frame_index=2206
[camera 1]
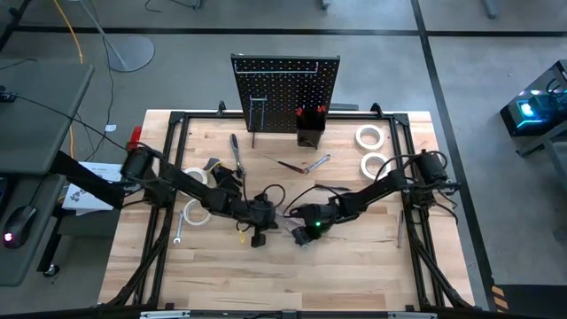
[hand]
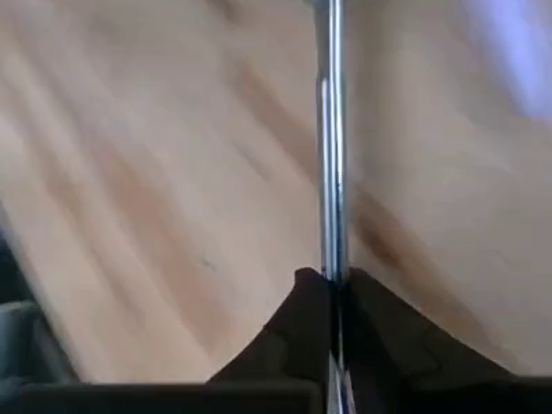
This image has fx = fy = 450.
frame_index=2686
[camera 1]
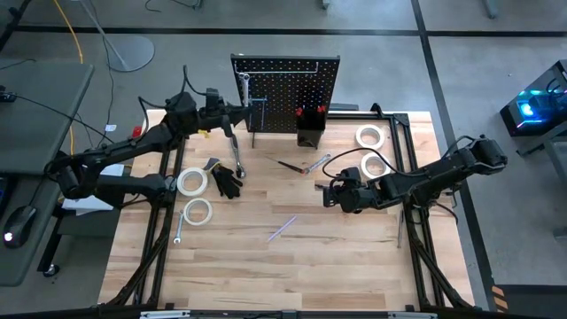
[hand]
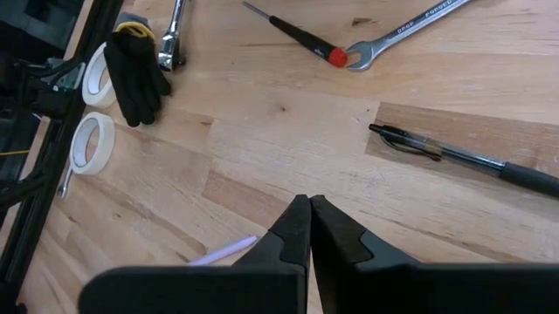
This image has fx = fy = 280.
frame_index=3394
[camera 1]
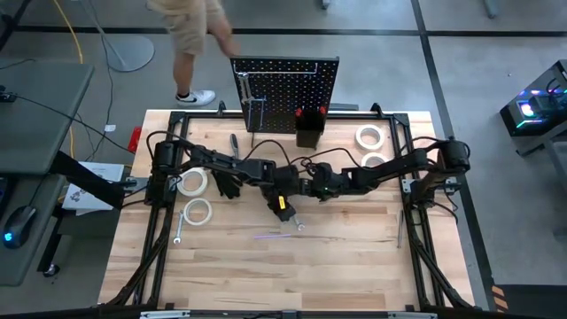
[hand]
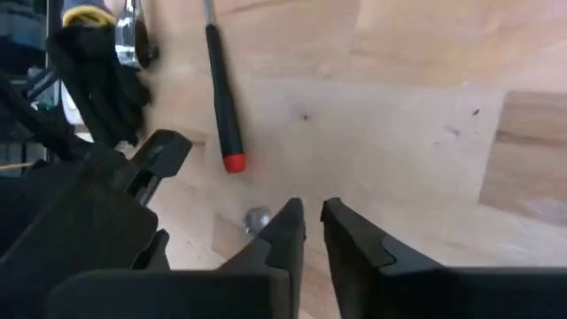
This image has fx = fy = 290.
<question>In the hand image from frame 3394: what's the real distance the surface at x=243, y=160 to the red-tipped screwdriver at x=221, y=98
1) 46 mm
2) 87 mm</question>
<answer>1</answer>
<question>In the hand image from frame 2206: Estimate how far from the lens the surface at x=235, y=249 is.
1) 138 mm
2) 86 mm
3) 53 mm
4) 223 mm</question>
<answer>1</answer>
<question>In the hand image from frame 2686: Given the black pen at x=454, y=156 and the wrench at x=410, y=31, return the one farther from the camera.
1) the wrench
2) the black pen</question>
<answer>1</answer>
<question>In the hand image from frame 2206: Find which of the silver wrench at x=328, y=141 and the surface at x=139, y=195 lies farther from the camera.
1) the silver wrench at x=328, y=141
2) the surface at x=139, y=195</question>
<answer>2</answer>
